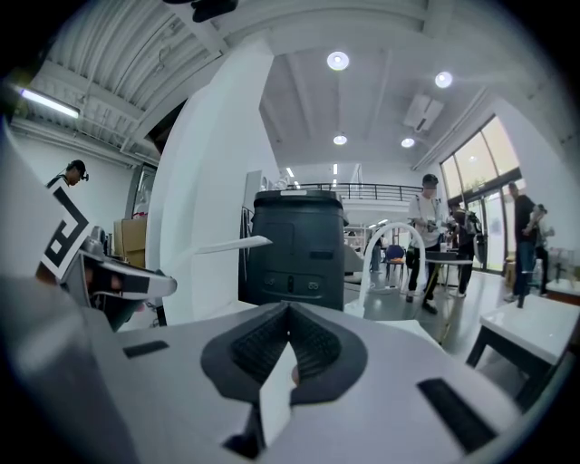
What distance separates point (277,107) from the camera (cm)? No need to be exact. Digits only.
390
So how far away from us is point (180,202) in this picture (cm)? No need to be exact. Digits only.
37
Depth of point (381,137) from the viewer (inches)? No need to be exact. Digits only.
167
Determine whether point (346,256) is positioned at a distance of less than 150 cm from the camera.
yes
